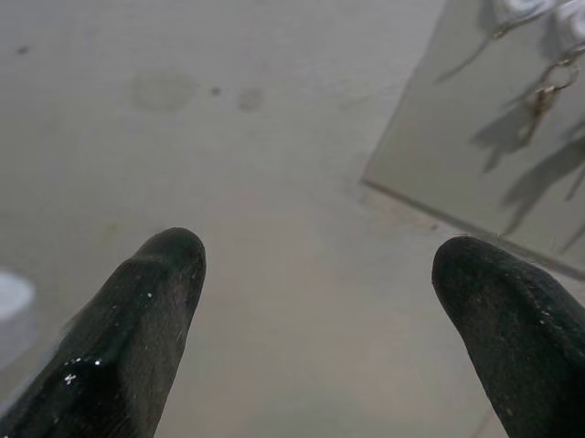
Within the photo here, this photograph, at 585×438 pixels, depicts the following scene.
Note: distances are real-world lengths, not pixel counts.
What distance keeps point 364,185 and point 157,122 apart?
0.230m

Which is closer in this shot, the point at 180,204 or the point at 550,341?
the point at 550,341

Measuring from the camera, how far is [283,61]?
1.166 ft

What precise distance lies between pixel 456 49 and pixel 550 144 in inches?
4.80

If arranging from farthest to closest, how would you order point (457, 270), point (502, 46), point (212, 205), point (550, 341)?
point (212, 205) → point (502, 46) → point (457, 270) → point (550, 341)

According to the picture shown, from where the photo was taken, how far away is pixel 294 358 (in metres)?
0.468

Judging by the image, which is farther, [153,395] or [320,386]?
[320,386]

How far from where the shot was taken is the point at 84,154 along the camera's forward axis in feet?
1.387

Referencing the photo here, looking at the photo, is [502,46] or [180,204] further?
[180,204]

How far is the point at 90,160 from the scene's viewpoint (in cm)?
42.3

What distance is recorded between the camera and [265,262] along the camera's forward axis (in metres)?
0.430

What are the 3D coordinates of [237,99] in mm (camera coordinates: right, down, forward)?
(-62, -121, 374)

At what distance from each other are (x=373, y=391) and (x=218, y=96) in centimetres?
39.6

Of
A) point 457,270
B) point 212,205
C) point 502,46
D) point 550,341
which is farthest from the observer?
point 212,205

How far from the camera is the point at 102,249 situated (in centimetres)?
46.3

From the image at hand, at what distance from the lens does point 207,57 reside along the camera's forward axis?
366 millimetres

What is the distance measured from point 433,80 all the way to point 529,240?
0.185 metres

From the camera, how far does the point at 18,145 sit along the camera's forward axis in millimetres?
433

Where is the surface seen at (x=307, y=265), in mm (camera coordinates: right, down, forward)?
(11, 52, 422)

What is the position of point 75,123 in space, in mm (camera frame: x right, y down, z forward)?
(-250, -107, 412)

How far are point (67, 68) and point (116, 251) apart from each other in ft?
0.700

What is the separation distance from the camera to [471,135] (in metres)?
0.346

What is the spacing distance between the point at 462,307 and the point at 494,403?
0.068 feet
